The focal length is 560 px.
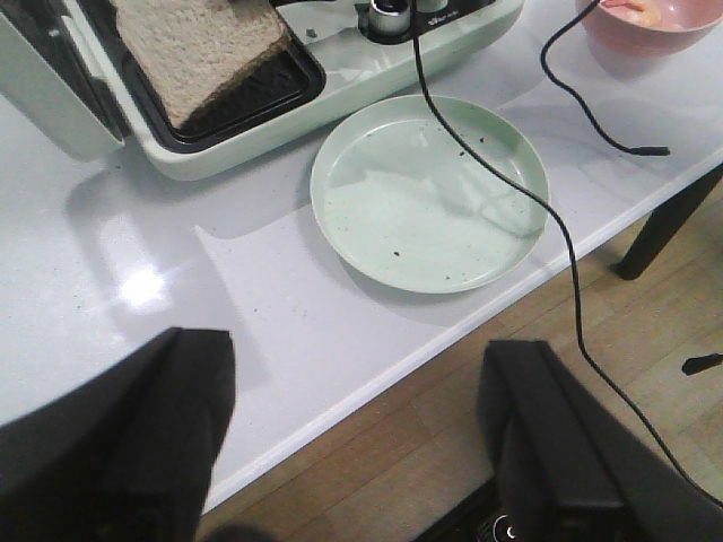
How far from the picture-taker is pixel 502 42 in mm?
537

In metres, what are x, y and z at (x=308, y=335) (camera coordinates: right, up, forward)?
(-0.038, -0.063, 0.400)

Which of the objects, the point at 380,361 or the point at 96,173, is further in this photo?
the point at 96,173

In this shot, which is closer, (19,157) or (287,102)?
(287,102)

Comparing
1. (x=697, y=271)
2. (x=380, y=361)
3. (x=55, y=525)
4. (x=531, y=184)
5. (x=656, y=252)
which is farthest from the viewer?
(x=697, y=271)

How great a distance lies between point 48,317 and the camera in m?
0.404

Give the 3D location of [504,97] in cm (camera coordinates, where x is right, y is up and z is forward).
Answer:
(12.8, 13.6, 50.5)

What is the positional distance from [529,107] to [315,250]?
0.769 feet

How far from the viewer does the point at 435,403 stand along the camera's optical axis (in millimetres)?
1160

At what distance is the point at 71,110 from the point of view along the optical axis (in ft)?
1.026

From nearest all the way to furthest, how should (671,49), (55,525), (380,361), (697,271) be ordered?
1. (55,525)
2. (380,361)
3. (671,49)
4. (697,271)

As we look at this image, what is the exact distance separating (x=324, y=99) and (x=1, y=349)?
11.43 inches

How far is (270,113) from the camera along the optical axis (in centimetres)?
41.6

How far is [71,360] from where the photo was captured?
1.278 feet

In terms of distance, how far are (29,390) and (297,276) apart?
0.195 m

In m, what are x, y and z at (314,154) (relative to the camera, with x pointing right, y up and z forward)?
(-0.040, 0.080, 0.472)

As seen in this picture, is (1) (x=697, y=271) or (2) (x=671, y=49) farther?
(1) (x=697, y=271)

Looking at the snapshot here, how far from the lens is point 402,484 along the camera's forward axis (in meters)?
1.088

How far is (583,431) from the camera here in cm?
8.5

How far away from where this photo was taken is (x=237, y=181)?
1.509 ft

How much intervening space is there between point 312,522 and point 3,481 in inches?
43.79

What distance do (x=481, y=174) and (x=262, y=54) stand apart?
19.8 centimetres

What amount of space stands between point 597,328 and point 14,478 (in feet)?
4.320
